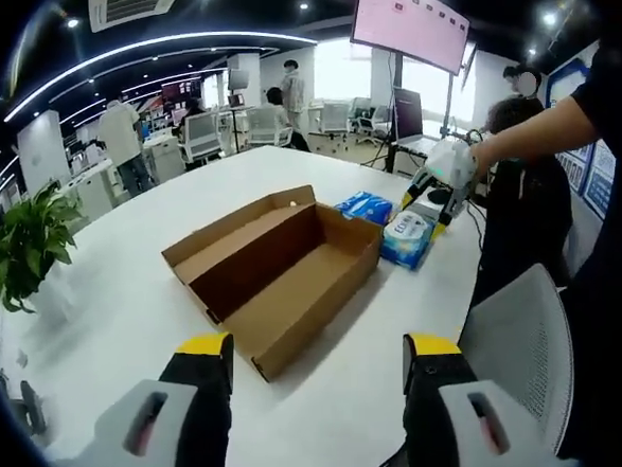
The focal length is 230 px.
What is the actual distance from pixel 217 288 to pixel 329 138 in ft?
15.08

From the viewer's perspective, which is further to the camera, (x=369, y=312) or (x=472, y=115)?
(x=472, y=115)

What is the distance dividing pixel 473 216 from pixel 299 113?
10.698 ft

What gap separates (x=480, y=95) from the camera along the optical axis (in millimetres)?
2563

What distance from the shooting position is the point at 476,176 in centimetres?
30.3

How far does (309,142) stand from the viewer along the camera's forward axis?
4263mm

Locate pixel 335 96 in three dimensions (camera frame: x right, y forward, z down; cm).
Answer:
(55.5, 451.4, -319.1)

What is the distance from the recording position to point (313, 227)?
458mm

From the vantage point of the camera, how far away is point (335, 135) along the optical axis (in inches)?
167.16

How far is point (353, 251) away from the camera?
1.433ft

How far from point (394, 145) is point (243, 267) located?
0.77 m

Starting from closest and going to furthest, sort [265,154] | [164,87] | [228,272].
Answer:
[228,272], [265,154], [164,87]

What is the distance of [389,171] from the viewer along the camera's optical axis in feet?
3.26

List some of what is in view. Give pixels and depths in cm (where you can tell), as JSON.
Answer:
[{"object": "darker pack", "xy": [367, 205], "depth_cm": 49.5}, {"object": "brown cardboard shoe box", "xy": [280, 262], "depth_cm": 41.2}, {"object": "round white table", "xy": [121, 309]}, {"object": "green potted plant", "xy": [24, 239]}, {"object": "wipes pack", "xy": [407, 238], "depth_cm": 39.8}]

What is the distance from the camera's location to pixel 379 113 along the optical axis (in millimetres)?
3784

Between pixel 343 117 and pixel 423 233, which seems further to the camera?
pixel 343 117

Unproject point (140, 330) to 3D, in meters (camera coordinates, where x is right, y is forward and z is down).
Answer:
(-0.311, 0.289, 0.174)

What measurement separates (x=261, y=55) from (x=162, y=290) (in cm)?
723.7
